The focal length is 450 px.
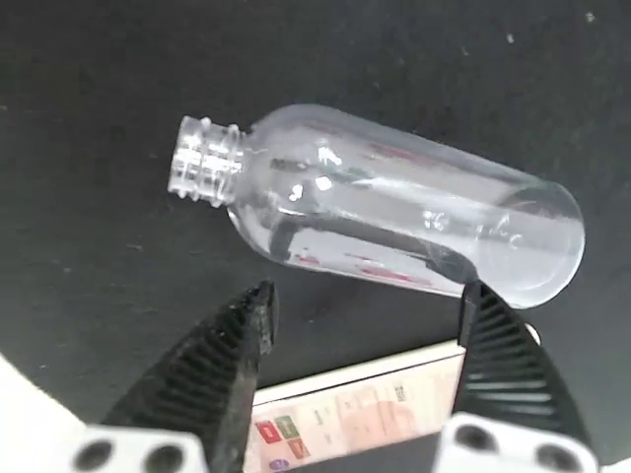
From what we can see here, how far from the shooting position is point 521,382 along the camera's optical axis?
0.291ft

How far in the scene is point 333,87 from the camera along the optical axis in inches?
5.01

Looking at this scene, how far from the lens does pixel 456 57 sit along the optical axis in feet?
0.423

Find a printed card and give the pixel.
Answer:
(356, 409)

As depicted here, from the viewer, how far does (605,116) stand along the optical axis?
0.505ft

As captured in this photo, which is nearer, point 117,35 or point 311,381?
point 117,35

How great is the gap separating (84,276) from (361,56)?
11.5cm

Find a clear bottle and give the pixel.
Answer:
[374, 201]

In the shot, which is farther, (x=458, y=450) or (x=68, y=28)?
(x=68, y=28)

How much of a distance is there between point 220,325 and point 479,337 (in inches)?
2.41

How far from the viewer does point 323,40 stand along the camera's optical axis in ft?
0.388

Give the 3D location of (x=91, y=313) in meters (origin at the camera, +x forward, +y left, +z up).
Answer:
(0.166, 0.081, -0.030)

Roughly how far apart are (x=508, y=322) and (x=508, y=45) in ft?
0.260

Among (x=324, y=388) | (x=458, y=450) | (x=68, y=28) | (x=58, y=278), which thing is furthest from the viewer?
(x=324, y=388)

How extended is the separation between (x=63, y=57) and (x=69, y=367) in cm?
12.8

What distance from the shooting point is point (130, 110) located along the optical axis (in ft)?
0.393

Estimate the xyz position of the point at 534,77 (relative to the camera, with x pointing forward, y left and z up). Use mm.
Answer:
(138, -69, 48)

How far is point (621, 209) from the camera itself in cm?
18.7

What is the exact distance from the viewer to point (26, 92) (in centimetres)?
11.2
